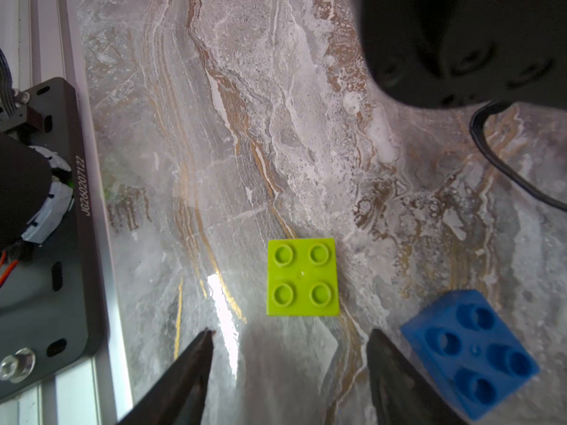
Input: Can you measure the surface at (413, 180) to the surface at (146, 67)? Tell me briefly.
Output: Looks like 215 millimetres.
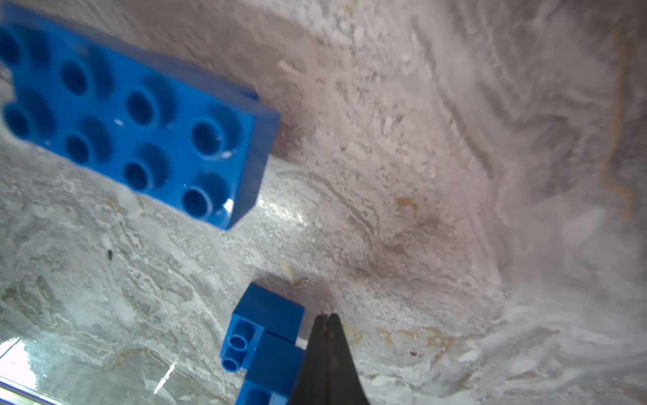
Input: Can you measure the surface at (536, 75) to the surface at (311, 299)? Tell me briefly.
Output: Looks like 123 millimetres.
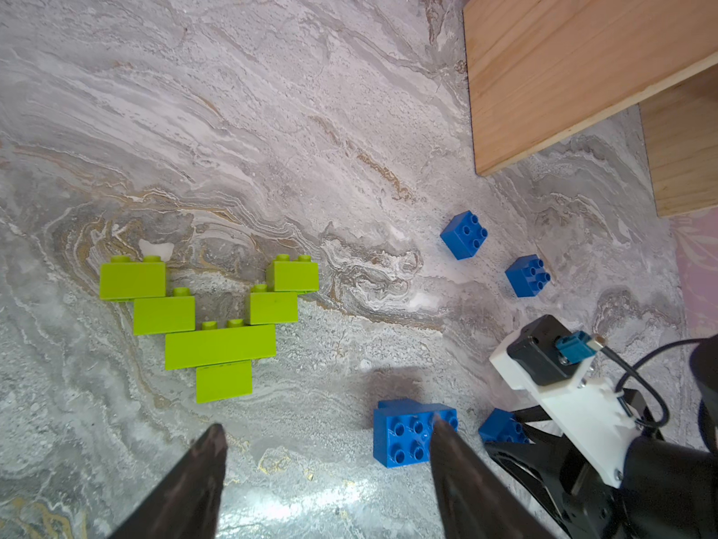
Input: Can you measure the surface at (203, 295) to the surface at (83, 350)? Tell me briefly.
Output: Looks like 73 millimetres.
